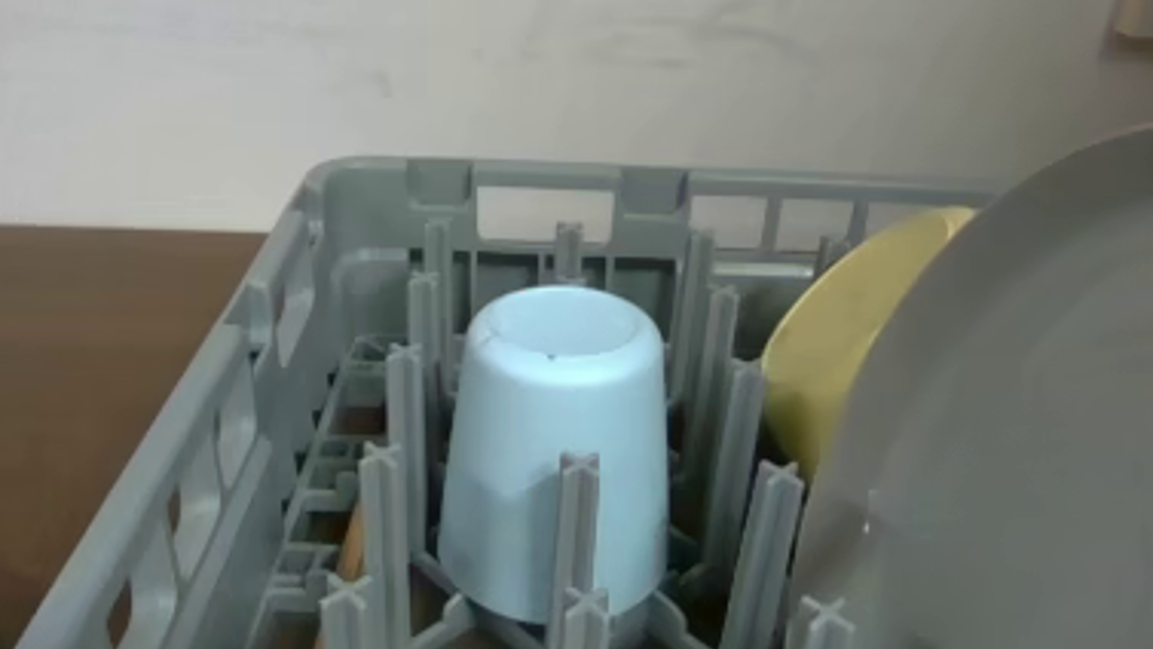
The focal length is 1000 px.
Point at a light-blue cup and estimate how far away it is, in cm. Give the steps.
Position in the image: (564, 390)
Edge pixels: (552, 286), (552, 577)
Apparent size = 577 - 286 = 291 px
Physical size ≈ 8.8 cm
Depth = focal length × physical size / apparent size = 1000 × 8.8 / 291 = 30.2 cm
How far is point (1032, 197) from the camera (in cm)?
23.8
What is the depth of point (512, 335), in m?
0.289
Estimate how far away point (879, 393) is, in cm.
29.0
